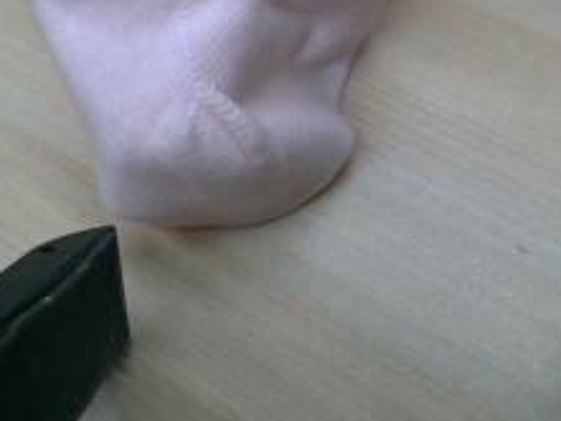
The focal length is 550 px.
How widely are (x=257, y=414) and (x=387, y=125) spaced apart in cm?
6.6

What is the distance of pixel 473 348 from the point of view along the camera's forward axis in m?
0.099

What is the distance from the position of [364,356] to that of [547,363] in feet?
0.111

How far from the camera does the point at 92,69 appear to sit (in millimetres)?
97

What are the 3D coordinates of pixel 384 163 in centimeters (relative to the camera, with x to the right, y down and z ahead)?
(2.3, -1.0, 11.7)

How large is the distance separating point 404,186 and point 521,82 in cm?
4.0

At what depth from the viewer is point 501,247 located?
106 millimetres

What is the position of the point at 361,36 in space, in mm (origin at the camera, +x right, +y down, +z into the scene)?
(19, -39, 124)

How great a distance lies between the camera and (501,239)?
0.352ft

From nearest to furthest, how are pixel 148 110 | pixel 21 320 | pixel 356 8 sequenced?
1. pixel 21 320
2. pixel 148 110
3. pixel 356 8

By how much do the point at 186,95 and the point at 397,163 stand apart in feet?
0.157

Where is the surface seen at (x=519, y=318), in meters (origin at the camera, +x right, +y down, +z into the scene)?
(0.046, 0.021, 0.101)

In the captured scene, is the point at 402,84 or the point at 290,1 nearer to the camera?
the point at 290,1

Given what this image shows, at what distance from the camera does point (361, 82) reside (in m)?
0.127

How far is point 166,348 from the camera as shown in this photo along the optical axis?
105 mm

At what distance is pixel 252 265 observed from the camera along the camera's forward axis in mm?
111

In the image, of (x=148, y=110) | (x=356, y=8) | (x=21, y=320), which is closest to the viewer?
(x=21, y=320)

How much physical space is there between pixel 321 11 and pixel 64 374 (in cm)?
8.0

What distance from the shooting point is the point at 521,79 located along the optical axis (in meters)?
0.124

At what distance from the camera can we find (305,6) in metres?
0.108

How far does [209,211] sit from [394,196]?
0.038 meters

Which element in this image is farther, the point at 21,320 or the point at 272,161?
the point at 272,161

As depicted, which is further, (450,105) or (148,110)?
(450,105)
